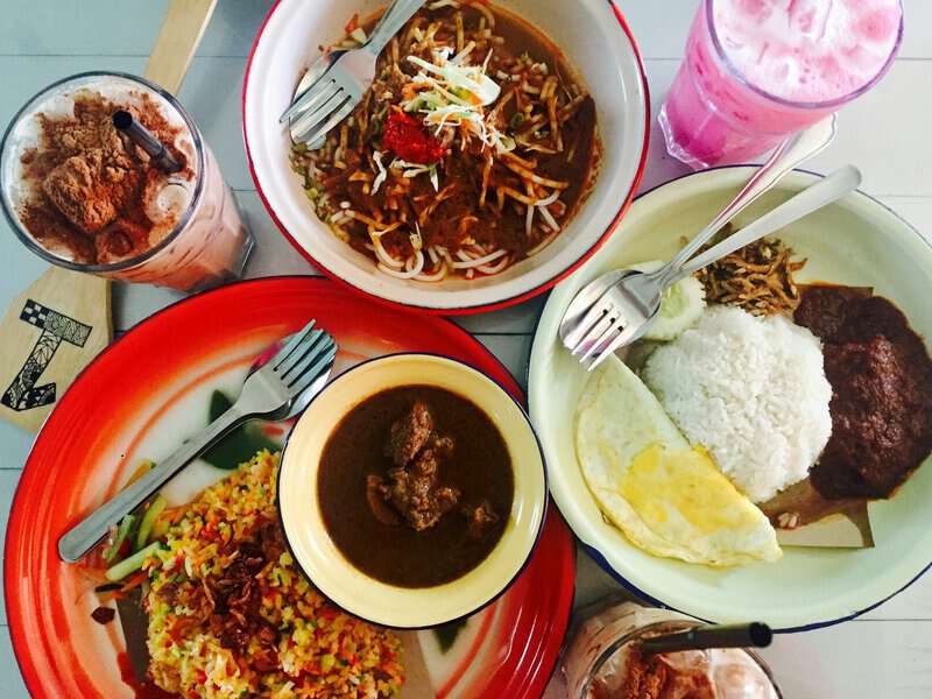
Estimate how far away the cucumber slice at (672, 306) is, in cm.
38.1
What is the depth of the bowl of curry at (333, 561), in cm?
33.5
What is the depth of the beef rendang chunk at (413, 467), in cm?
33.0
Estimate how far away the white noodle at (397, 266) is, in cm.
35.9
